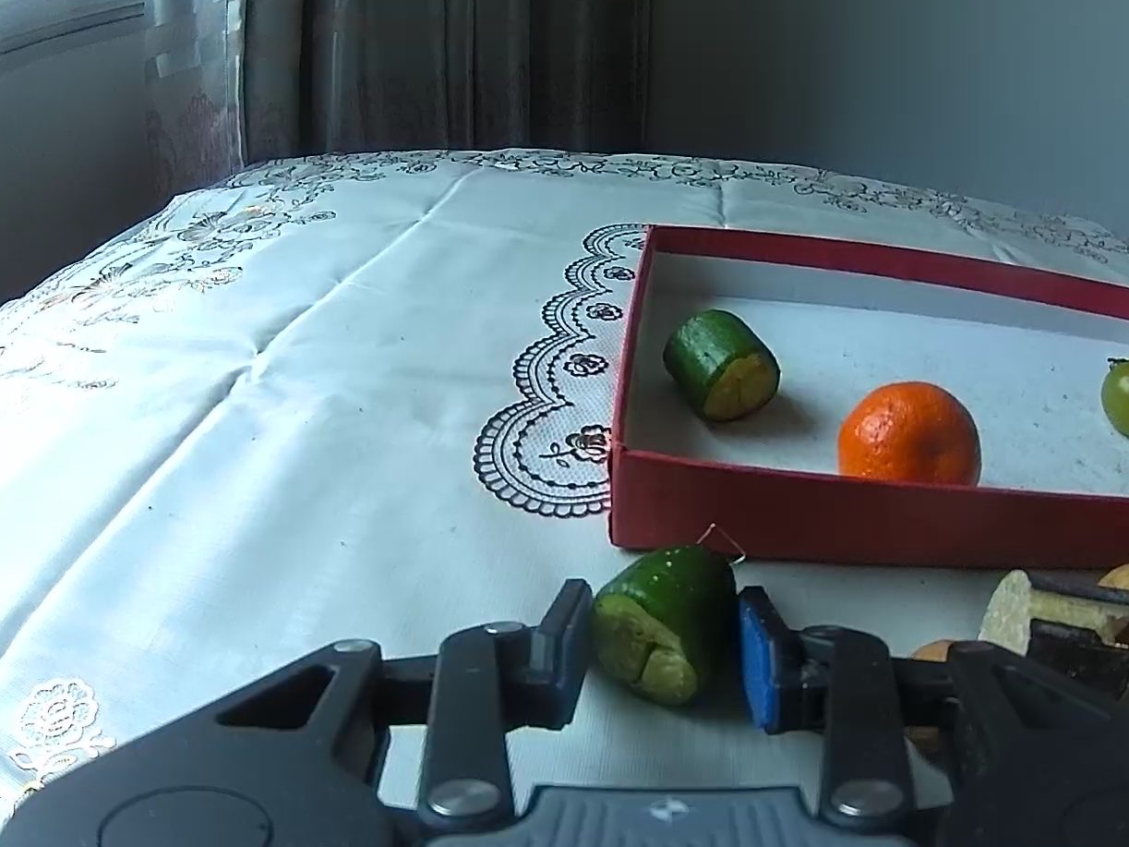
If the green cucumber chunk were moved slightly leftward in the frame, would it get farther from the orange at column 909, row 432 in the image?
a) no
b) yes
-> b
For an observer opposite the camera and looking at it, does the green cucumber chunk appear to the left of the orange at column 909, row 432?
a) yes
b) no
-> b
